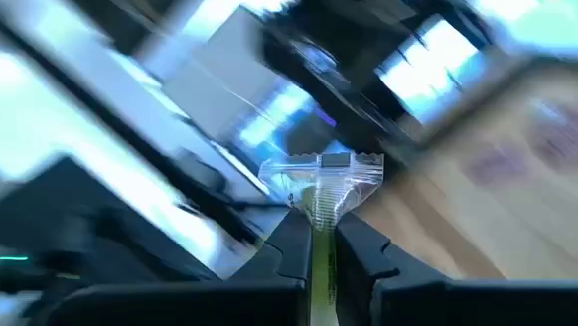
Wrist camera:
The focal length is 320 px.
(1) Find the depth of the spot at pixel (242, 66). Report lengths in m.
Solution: 3.155 m
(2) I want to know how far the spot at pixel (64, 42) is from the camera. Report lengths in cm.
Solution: 318.1 cm
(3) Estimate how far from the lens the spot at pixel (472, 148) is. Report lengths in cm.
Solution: 63.3 cm
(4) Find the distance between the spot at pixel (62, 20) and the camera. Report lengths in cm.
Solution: 315.7 cm
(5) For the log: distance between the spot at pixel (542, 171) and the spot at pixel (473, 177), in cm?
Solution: 10.9 cm
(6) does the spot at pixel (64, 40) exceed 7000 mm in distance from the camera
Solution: nope
